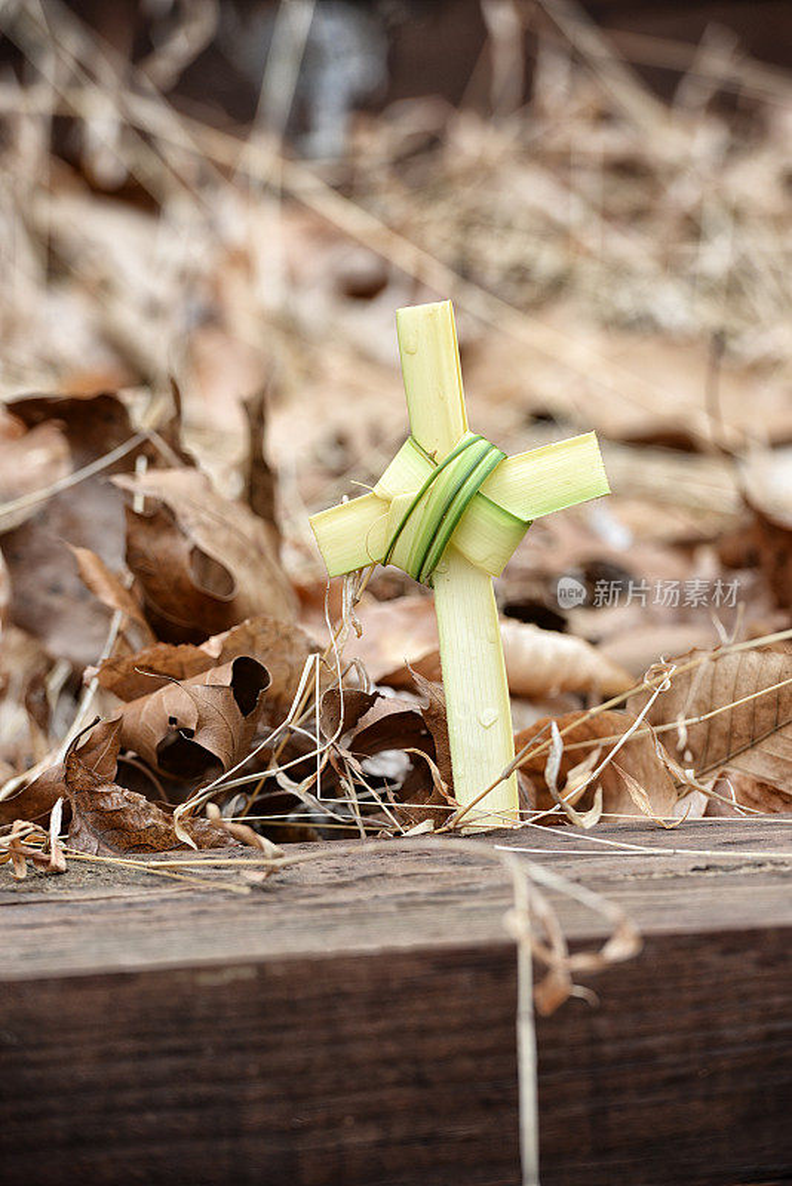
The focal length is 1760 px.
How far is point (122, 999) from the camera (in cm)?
26.6
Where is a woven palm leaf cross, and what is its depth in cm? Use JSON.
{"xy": [457, 541], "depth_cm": 33.0}
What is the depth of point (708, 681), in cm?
37.8
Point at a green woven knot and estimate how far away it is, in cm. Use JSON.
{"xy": [444, 503], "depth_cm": 32.2}
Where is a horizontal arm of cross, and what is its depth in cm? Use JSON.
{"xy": [502, 487], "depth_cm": 32.7}
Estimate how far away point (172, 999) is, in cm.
26.7
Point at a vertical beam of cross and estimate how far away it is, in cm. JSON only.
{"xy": [459, 581], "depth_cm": 33.4}
